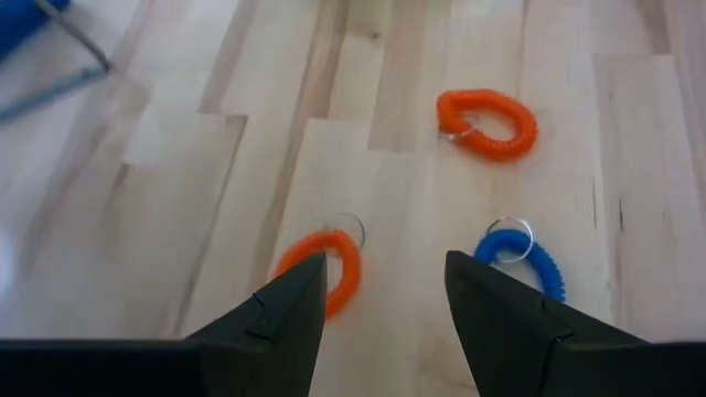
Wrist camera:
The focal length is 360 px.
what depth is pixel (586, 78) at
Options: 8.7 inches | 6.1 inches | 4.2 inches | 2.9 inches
8.7 inches
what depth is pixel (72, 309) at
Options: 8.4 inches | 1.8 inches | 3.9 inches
8.4 inches
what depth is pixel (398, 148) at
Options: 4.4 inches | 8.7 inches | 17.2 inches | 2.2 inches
8.7 inches
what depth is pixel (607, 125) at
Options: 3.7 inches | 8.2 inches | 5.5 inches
8.2 inches
